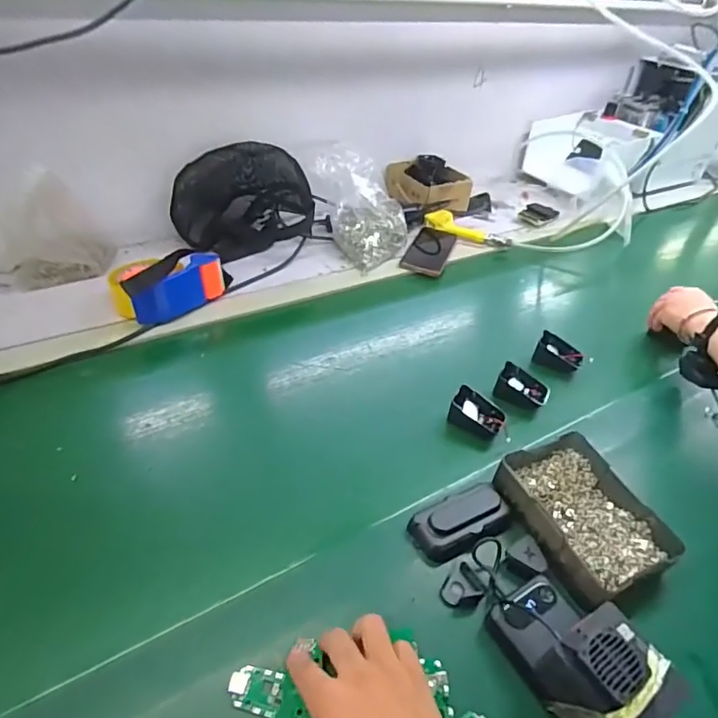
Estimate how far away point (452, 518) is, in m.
0.512
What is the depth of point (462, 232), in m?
1.031
